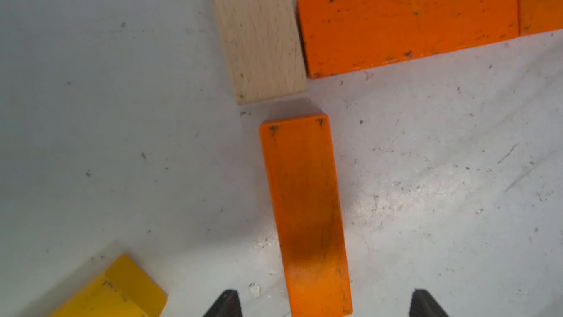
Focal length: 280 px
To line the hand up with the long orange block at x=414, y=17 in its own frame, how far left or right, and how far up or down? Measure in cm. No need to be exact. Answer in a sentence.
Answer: Shift 4 cm right and 8 cm up.
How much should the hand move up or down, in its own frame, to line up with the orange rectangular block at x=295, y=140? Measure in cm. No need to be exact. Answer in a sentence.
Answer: The gripper should go 4 cm up.
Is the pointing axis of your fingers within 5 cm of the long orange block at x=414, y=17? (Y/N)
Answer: N
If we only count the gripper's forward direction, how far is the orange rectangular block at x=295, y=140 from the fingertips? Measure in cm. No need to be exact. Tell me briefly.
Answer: Estimated 4 cm.
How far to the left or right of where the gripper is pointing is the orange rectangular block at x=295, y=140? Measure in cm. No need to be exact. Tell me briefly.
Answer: From here, 1 cm left.
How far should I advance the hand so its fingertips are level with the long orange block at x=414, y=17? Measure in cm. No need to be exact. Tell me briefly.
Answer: 6 cm forward.
